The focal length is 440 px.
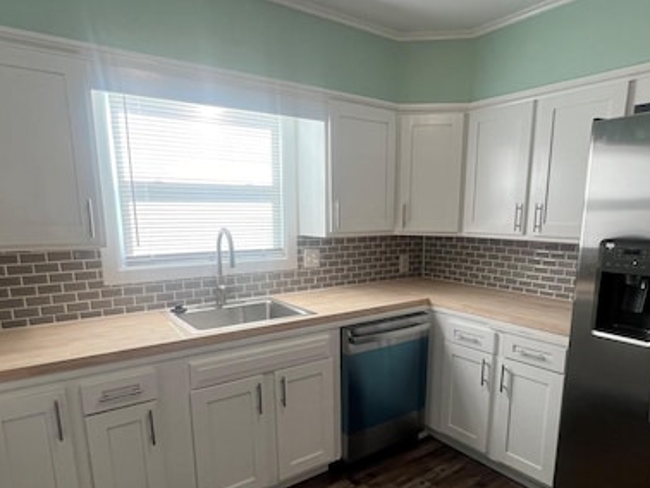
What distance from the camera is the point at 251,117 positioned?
8.85ft

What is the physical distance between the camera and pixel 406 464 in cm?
244

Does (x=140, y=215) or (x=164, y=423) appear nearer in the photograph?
(x=164, y=423)

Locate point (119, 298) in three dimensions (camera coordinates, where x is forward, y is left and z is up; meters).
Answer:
(2.26, 1.01, -0.29)

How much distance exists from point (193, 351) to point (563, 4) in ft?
8.36

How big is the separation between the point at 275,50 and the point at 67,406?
198 cm

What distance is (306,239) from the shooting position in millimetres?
2890

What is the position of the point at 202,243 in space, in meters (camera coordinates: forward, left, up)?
(2.56, 0.68, -0.02)

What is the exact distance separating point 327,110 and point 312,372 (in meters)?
1.50

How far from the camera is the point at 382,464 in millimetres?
2455

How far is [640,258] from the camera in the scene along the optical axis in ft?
5.03

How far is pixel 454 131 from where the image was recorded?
287cm

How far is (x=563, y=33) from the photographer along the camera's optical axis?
241cm

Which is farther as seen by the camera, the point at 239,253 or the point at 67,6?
the point at 239,253

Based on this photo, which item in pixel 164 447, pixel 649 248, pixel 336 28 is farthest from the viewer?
pixel 336 28

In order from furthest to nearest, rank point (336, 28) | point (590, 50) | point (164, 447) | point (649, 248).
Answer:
1. point (336, 28)
2. point (590, 50)
3. point (164, 447)
4. point (649, 248)

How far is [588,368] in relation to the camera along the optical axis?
169 cm

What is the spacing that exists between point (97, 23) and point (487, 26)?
2.10 metres

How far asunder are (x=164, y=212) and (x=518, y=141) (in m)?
2.00

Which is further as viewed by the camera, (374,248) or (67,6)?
(374,248)

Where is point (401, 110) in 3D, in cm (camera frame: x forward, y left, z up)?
(299, -52, 84)

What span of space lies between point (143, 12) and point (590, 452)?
272 centimetres

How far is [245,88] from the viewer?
2.44 metres
